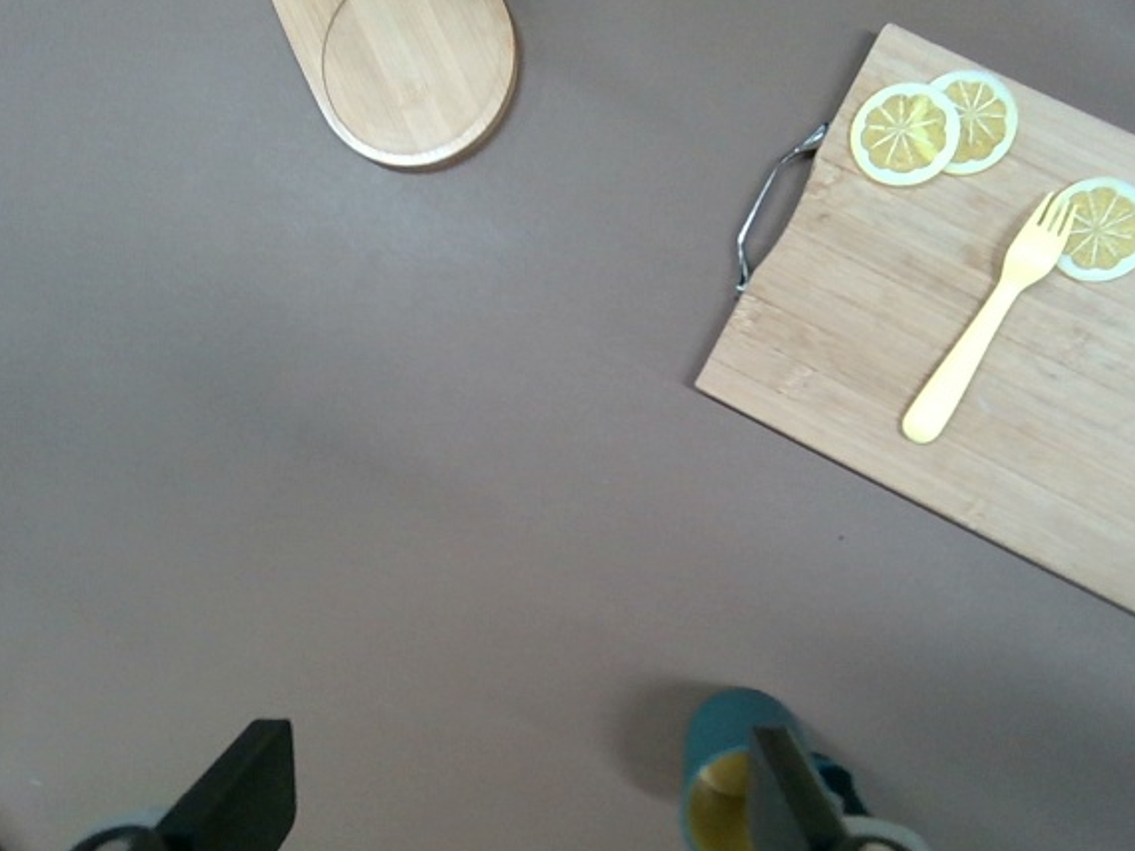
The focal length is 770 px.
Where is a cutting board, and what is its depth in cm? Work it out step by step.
Pixel: (1066, 458)
Endpoints: (941, 514), (1134, 136)
Size in the image = √((1134 − 941)² + (514 − 136)²) = 424 px
Real size ≈ 23.8 cm
Depth = focal length × real size / size in the image = 770 × 23.8 / 424 = 43.2 cm
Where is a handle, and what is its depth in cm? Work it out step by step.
Pixel: (943, 392)
Endpoints: (911, 440), (1014, 286)
Size in the image = √((1014 − 911)² + (440 − 286)²) = 185 px
Real size ≈ 10.5 cm
Depth = focal length × real size / size in the image = 770 × 10.5 / 185 = 43.7 cm
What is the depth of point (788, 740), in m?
0.141
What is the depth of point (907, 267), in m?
0.456
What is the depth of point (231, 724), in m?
0.559
